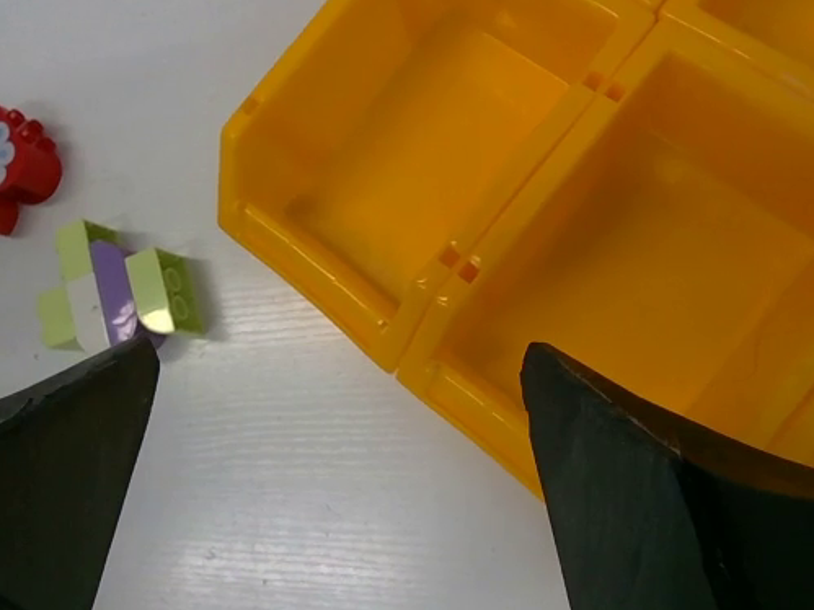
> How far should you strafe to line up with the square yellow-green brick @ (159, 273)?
left by 99 mm
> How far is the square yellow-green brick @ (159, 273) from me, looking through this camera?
330 mm
